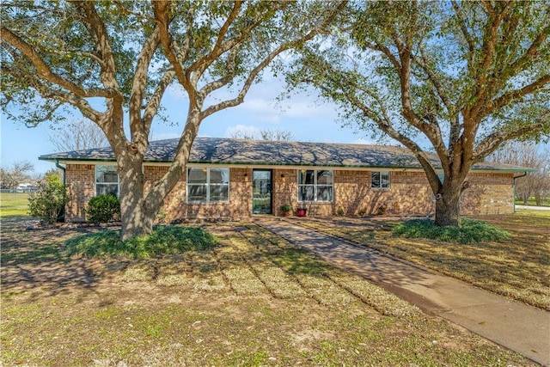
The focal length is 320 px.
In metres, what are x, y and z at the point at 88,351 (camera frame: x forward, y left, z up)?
(3.22, 1.85, -1.66)

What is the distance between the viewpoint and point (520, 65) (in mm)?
6516

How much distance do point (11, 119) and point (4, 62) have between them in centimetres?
321

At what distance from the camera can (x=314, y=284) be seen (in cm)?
540

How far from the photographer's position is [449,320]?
408 cm

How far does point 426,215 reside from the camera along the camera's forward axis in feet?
55.5

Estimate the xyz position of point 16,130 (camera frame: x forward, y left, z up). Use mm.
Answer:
(10328, 8218, 1696)

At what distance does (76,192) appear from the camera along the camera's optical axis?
1262cm

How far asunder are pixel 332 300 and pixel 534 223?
14252mm

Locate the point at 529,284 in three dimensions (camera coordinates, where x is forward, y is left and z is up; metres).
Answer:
(5.40, -4.24, -1.69)

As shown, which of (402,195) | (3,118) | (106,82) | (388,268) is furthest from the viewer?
(402,195)

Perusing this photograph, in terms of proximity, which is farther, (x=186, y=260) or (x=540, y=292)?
(x=186, y=260)

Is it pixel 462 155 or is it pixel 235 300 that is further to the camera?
pixel 462 155

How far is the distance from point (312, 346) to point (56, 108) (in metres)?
10.1

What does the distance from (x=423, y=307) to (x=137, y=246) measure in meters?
5.94

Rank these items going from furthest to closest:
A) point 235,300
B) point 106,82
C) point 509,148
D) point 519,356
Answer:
1. point 509,148
2. point 106,82
3. point 235,300
4. point 519,356

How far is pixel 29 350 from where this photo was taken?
3.24 meters

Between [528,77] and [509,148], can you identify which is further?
[509,148]

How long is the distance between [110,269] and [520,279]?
7.48 metres

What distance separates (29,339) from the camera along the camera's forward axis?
3.46 metres

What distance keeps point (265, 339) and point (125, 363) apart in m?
1.38

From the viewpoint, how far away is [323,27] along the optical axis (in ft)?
24.3

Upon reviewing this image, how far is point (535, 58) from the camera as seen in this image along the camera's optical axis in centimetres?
698
